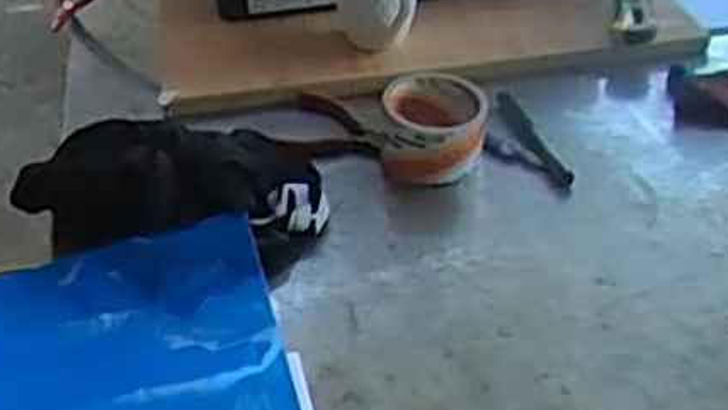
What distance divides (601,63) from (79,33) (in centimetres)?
53.6

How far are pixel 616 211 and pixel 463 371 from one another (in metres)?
0.208

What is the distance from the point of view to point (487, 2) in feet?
3.393

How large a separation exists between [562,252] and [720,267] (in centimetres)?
11.2

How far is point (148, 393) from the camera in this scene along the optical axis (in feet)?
2.303

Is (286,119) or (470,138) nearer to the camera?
(470,138)

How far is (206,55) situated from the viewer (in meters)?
1.056

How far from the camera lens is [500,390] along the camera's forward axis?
63.7 centimetres

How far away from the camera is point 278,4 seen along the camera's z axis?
1038mm

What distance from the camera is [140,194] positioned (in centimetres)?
74.9

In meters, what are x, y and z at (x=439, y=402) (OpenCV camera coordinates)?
(0.047, 0.122, 0.631)

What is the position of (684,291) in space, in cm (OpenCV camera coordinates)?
(22.2, 6.0, 70.4)

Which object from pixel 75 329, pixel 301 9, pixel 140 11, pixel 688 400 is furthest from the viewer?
pixel 140 11

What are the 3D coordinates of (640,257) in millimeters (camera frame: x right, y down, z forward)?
(200, 38, 739)

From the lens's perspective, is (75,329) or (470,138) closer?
(75,329)

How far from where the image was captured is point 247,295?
72.7cm

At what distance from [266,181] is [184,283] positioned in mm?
100

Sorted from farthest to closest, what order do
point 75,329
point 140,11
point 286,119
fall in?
1. point 140,11
2. point 286,119
3. point 75,329

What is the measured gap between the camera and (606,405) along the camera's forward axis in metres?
0.623

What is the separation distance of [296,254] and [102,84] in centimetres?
35.8

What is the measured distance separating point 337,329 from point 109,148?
0.798 feet

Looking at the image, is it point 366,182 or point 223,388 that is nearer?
point 223,388

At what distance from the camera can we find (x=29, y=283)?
73.9 cm
